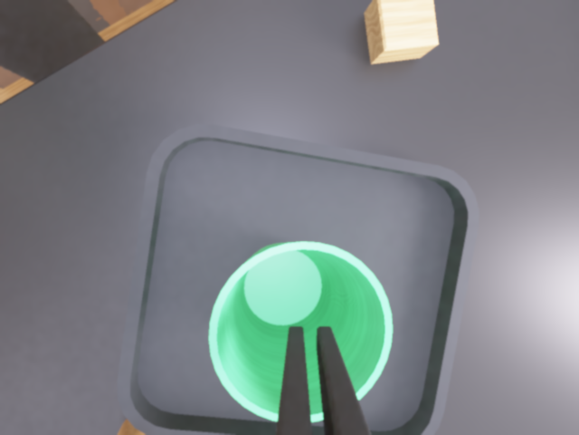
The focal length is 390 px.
<question>Quick one: depth of the cup at pixel column 305, row 304?</question>
<answer>24.4 centimetres</answer>
<question>farther from camera: point column 548, row 393 than the block at pixel column 400, row 29? (Y/N)</question>
<answer>Y</answer>
<question>Find the difference in distance from the camera, point column 505, row 298 versus point column 26, row 140.</question>
<answer>4.3 centimetres</answer>
